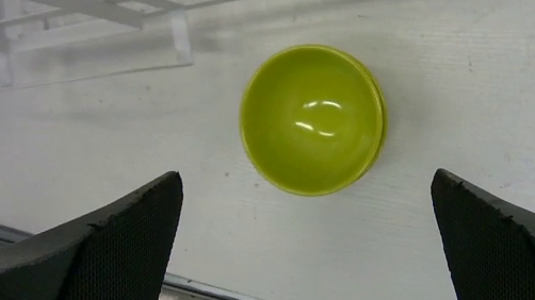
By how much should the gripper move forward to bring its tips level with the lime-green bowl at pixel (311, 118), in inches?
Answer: Estimated 5.6 inches.
